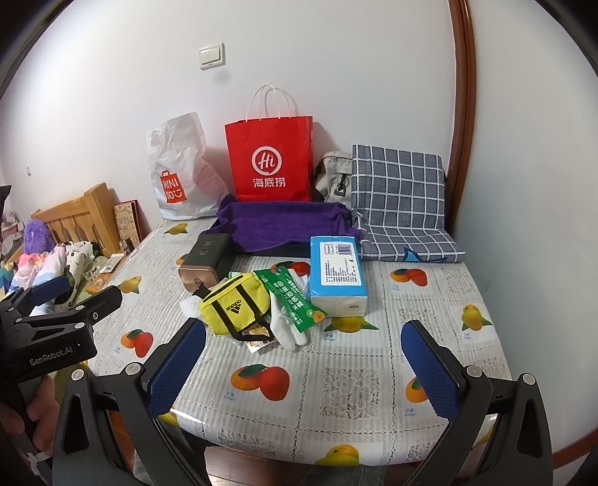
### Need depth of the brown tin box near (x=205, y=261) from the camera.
15.7 in

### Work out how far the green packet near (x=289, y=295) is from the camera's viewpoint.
13.4 in

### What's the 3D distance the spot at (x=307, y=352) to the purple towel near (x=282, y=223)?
14.8 in

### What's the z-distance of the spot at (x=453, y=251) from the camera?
18.1 in

